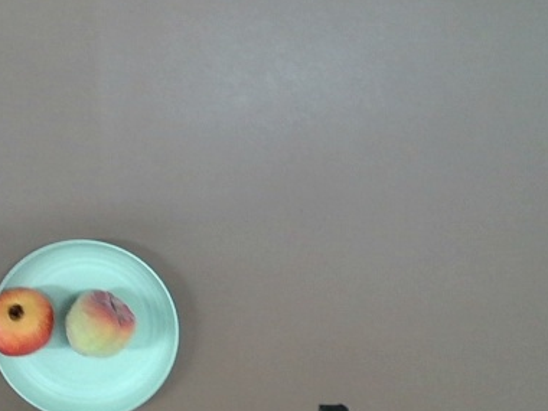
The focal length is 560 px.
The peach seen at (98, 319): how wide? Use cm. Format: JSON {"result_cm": 7.5}
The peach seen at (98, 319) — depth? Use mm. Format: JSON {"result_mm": 618}
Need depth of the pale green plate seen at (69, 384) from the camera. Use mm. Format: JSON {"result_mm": 688}
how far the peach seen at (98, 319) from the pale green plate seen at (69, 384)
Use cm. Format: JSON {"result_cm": 12.7}
